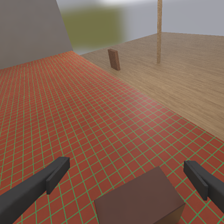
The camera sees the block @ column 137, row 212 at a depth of 134 mm.
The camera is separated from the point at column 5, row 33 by 870 mm.
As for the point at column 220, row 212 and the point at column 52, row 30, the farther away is the point at column 52, row 30.
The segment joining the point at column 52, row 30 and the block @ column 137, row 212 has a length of 1154 mm.
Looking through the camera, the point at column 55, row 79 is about 635 mm away.
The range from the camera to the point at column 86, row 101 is 435 mm.
